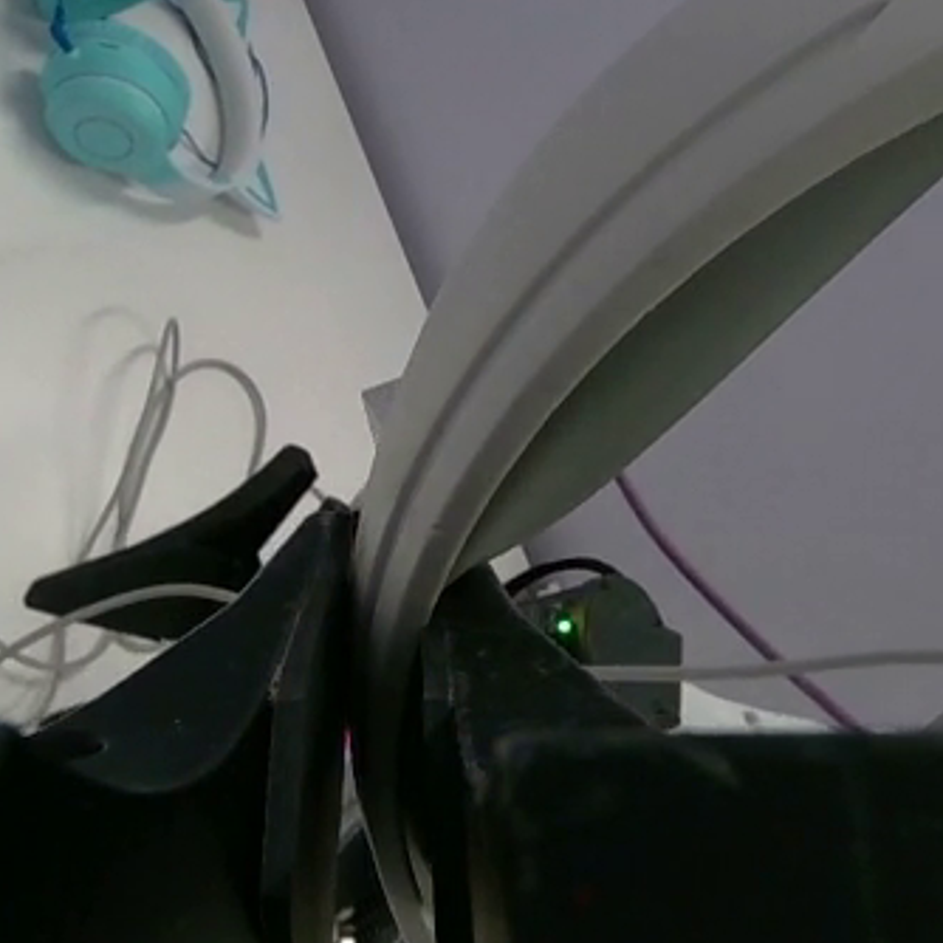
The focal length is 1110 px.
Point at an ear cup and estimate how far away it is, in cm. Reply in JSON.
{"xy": [117, 88], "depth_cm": 61.0}
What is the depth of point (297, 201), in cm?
82.8
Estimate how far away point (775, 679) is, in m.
0.881
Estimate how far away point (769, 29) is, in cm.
8.9
